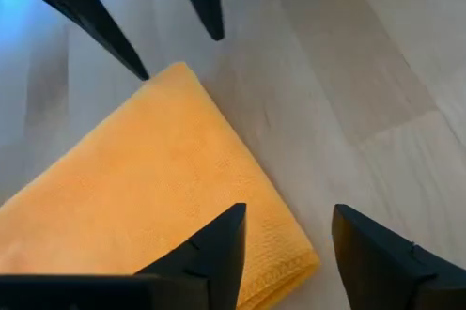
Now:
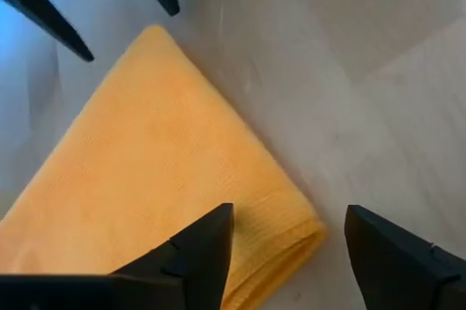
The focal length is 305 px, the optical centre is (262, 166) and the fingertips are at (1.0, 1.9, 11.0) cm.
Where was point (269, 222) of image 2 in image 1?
[273, 251]
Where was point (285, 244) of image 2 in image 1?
[288, 271]
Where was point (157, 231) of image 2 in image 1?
[161, 246]
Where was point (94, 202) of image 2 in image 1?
[100, 213]
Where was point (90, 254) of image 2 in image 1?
[89, 261]
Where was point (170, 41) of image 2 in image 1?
[194, 79]
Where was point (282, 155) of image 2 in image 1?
[284, 194]
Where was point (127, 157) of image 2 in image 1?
[140, 175]
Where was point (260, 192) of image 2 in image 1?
[266, 224]
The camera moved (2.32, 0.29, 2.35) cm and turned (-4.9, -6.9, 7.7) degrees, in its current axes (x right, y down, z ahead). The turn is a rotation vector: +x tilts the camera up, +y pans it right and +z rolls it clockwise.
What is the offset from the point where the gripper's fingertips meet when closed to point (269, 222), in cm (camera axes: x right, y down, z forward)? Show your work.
Match in image 1: (273, 251)
Lens distortion: small
Without the rotation = (273, 251) rotated by (4.9, 6.9, -7.7) degrees = (319, 220)
Parallax in x = 319 - 269 = 50 px
Pixels from centre = 319 - 262 = 57 px
Depth = (focal length * move right - pixels from centre * move ahead) / parallax = (305 * 2.32 - 57 * 2.35) / 50 = (707.6 - 133.95) / 50 = 573.65 / 50 = 11.5 cm
Right of the camera = (x - centre x) * depth / focal length = (269 - 262) * 11.5 / 305 = 0.3 cm
Down from the camera = (y - centre y) * depth / focal length = (222 - 166) * 11.5 / 305 = 2.1 cm
Offset = (right, down, depth) - fingertips = (0.3, 2.1, 11.5) - (1.0, 1.9, 11.0) = (-0.7, 0.2, 0.5) cm
If I closed now, would that point be between the fingertips? yes
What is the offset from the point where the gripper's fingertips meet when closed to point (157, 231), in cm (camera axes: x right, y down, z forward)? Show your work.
Match in image 1: (161, 246)
Lens distortion: small
Without the rotation = (161, 246) rotated by (4.9, 6.9, -7.7) degrees = (211, 227)
Parallax in x = 211 - 157 = 54 px
Pixels from centre = 211 - 262 = -51 px
Depth = (focal length * move right - pixels from centre * move ahead) / parallax = (305 * 2.32 - (-51) * 2.35) / 54 = (707.6 - (-119.85)) / 54 = 827.45 / 54 = 15.3 cm
Right of the camera = (x - centre x) * depth / focal length = (157 - 262) * 15.3 / 305 = -5.3 cm
Down from the camera = (y - centre y) * depth / focal length = (231 - 166) * 15.3 / 305 = 3.3 cm
Offset = (right, down, depth) - fingertips = (-5.3, 3.3, 15.3) - (1.0, 1.9, 11.0) = (-6.3, 1.4, 4.3) cm
If I closed now, would that point be between the fingertips? no
